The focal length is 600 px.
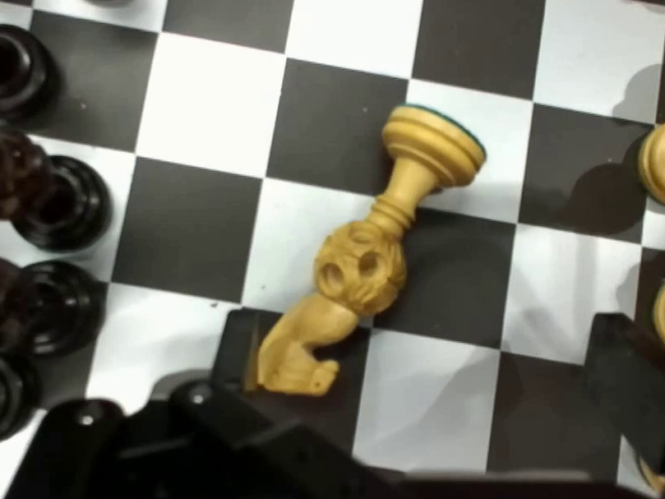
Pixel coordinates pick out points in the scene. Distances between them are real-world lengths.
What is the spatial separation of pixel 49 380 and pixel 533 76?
0.572 ft

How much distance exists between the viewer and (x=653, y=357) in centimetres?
13.5

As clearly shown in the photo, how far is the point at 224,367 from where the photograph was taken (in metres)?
0.125

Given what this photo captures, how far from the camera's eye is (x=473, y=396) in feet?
0.591

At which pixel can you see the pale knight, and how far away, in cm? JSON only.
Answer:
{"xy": [361, 269], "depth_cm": 16.0}

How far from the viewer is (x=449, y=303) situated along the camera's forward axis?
18.3cm

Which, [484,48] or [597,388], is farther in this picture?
[484,48]

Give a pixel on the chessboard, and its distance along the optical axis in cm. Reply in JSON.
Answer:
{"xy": [473, 277], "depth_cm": 18.5}

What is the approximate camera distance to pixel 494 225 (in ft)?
0.616

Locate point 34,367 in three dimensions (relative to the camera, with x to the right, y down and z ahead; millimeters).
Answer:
(-86, 34, 170)

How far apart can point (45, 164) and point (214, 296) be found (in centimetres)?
6.1

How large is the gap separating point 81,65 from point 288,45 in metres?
0.064

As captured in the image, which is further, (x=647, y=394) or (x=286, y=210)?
(x=286, y=210)

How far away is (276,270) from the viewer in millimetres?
180

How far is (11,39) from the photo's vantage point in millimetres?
171

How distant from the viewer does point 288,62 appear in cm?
19.0

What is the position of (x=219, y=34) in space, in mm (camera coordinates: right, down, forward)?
(-36, -67, 189)

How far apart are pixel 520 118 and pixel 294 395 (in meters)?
0.111
